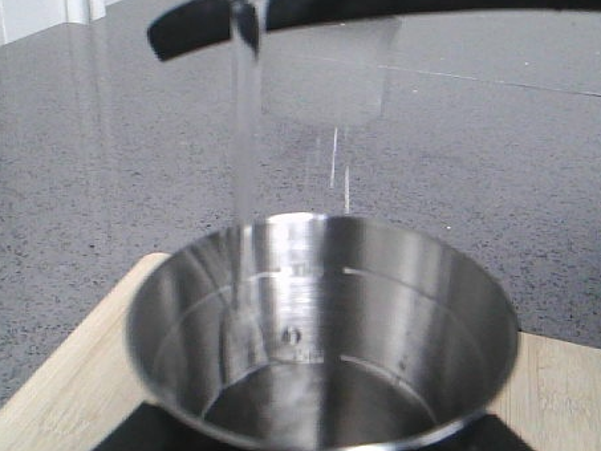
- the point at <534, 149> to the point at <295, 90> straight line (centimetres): 23.4
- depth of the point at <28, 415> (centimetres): 24.9
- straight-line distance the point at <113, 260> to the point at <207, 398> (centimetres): 28.6
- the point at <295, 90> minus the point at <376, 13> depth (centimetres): 55.6
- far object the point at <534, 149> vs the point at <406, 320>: point at <534, 149>
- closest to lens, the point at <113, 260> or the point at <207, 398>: point at <207, 398>
